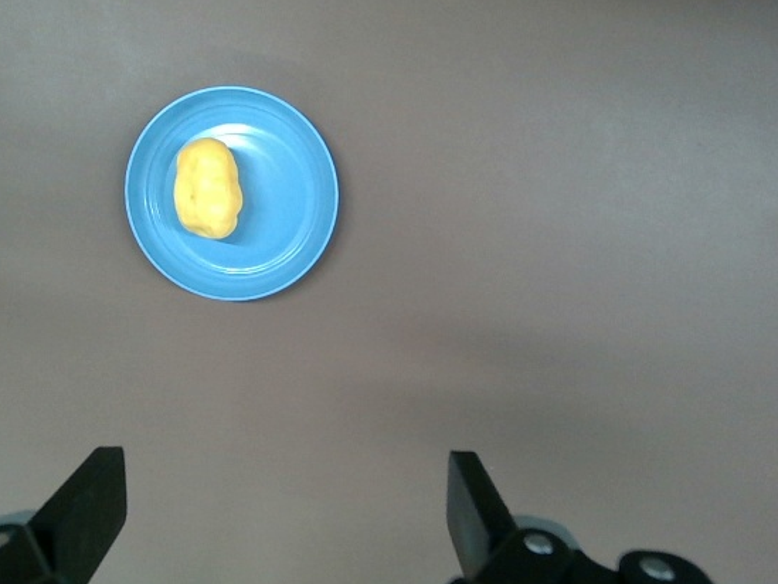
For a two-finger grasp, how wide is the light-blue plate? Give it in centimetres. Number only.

20.0

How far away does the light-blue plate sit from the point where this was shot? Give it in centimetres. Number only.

52.3

